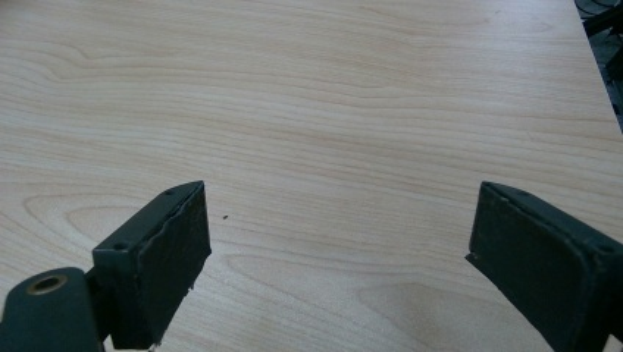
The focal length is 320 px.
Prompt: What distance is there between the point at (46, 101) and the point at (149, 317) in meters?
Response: ~0.217 m

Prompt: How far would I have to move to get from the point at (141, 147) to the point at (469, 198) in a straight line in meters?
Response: About 0.176 m.

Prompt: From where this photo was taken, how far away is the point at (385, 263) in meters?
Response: 0.135 m from the camera.

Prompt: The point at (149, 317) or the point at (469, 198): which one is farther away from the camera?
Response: It's the point at (469, 198).

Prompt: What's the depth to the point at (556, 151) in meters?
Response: Approximately 0.164 m.

